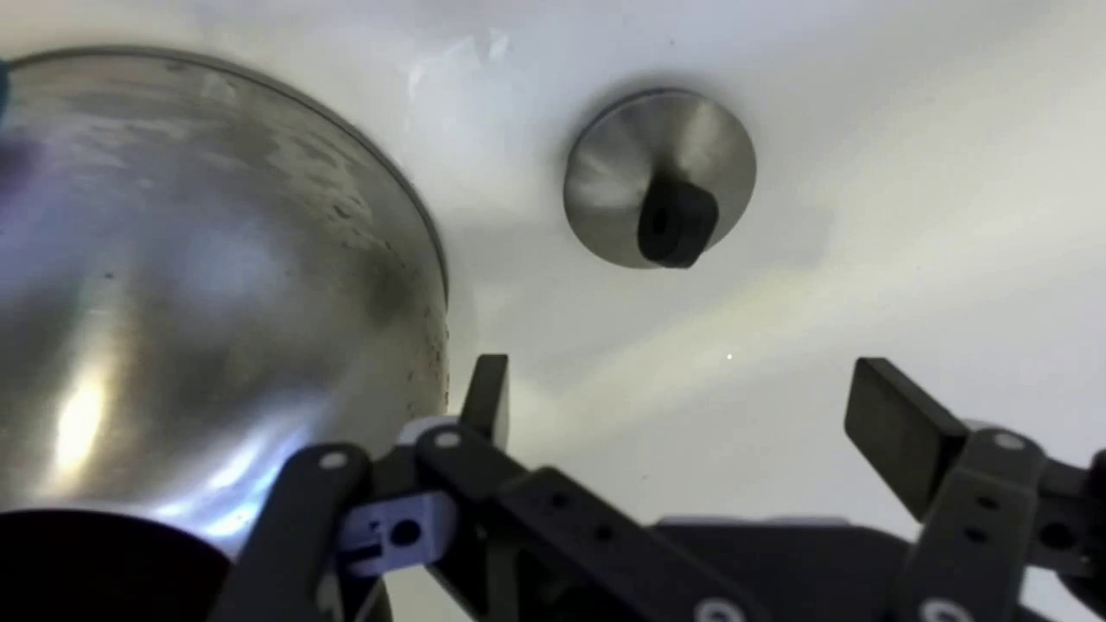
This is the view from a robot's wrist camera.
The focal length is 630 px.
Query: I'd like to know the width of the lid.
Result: Around 7.4 centimeters across.
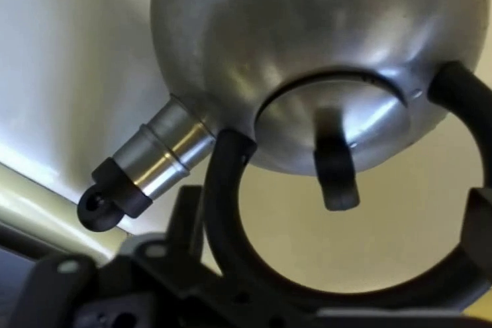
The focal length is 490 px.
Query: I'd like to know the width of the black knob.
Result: Around 1.7 centimeters across.
